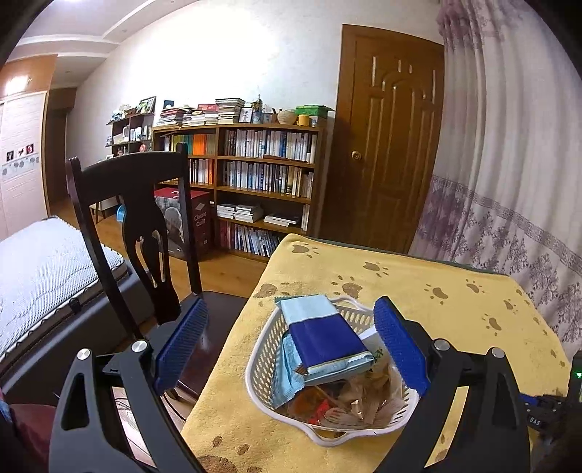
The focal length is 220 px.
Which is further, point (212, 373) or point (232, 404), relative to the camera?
point (212, 373)

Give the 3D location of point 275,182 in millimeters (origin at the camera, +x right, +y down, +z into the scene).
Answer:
(-101, -437, 1696)

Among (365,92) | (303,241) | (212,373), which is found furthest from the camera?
(365,92)

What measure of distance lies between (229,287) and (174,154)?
45.06 inches

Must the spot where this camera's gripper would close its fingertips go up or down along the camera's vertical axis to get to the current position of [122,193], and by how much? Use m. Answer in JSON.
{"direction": "up", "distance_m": 0.150}

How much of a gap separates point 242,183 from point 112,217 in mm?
2224

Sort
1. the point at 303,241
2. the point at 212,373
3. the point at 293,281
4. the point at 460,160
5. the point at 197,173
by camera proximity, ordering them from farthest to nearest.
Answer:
the point at 197,173 > the point at 460,160 > the point at 303,241 > the point at 293,281 > the point at 212,373

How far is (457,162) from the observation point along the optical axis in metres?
1.068

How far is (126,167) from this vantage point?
44.4 centimetres

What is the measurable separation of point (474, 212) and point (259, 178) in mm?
1524

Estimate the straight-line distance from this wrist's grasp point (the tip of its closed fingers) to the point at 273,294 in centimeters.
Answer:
23.4

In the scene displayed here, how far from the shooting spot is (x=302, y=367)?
0.157m

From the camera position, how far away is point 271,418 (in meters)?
0.178

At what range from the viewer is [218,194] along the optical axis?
1840 millimetres

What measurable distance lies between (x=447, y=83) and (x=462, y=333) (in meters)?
1.619

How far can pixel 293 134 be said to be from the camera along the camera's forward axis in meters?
1.517

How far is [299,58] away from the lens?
55.37 inches

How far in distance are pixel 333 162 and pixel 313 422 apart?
5.673 feet

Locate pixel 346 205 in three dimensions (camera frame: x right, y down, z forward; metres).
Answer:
(0.468, -0.268, 1.774)

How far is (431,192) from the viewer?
131.7 cm

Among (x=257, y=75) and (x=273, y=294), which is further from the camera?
(x=257, y=75)

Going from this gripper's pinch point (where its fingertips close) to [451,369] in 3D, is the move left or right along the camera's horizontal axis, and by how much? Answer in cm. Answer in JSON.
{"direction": "right", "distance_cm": 5.6}

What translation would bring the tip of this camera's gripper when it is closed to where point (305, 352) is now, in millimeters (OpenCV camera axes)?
(13, 56, 31)

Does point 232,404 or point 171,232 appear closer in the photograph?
point 232,404

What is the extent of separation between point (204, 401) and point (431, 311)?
0.415m

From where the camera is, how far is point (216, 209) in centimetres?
184.4

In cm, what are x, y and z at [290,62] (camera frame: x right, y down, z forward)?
(1.5, -146.9, 144.0)
